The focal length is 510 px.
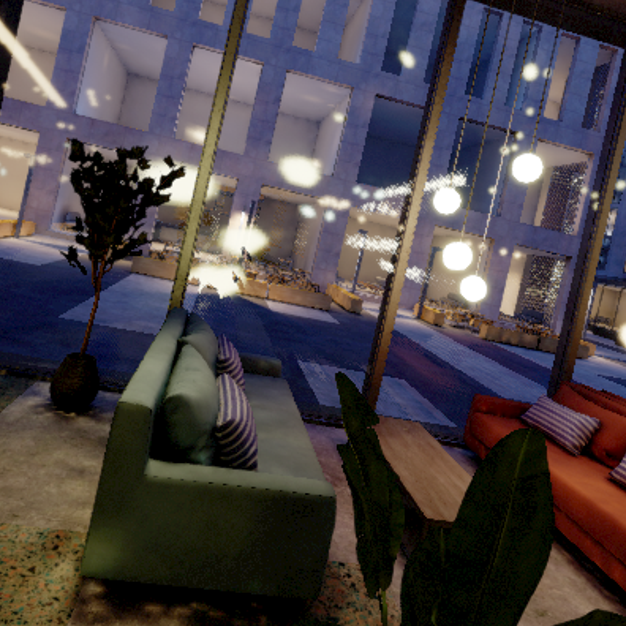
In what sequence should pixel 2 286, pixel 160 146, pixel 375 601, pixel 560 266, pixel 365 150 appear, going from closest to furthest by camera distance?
1. pixel 375 601
2. pixel 2 286
3. pixel 160 146
4. pixel 365 150
5. pixel 560 266

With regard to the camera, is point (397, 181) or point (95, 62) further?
point (397, 181)

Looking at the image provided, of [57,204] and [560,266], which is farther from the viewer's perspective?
[560,266]

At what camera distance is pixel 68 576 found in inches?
95.4

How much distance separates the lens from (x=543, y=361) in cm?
1609

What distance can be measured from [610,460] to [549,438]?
506 mm

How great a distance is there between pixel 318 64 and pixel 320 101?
3.68m

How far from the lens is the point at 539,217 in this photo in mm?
27878

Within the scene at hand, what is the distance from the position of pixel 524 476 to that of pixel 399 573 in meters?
2.10

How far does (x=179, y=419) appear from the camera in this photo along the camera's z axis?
2.41 metres

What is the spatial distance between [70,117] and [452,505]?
2106cm

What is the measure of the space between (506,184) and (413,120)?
213 inches

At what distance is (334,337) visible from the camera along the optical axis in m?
12.0

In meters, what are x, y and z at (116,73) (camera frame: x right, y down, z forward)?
(-9.90, -12.09, 23.76)

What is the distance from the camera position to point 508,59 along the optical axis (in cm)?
2177

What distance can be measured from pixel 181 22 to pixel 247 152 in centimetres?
587

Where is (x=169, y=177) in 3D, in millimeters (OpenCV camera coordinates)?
(-1120, -1072, 3818)

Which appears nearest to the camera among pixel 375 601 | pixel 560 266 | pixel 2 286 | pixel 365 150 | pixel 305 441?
pixel 375 601

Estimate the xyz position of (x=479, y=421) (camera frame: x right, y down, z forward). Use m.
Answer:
(1.51, 0.94, 4.81)

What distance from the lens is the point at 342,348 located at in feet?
35.9

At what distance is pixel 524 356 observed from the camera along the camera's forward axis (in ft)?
53.1

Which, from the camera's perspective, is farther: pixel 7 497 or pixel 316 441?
pixel 316 441

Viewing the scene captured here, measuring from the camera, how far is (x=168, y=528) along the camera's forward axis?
2.30 m
